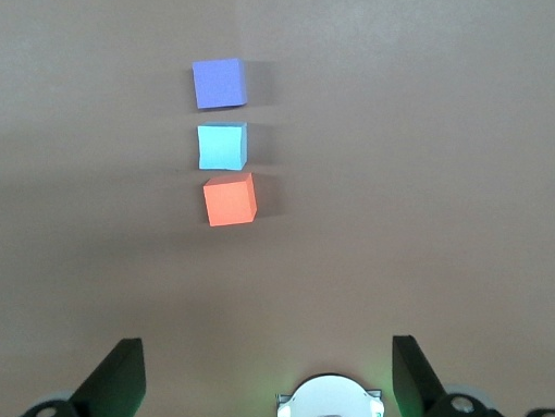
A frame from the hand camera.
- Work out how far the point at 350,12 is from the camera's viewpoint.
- I'd say 568 mm.
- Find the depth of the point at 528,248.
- I'd estimate 654 mm.
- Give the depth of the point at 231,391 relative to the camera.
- Roughly 763 mm from the viewpoint.
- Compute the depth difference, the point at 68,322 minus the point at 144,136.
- The point at 68,322 is 102 mm farther back.
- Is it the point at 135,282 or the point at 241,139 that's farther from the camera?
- It would be the point at 135,282.
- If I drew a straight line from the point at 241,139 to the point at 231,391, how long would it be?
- About 456 mm, straight-line.
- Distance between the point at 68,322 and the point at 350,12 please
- It comes to 675 mm.
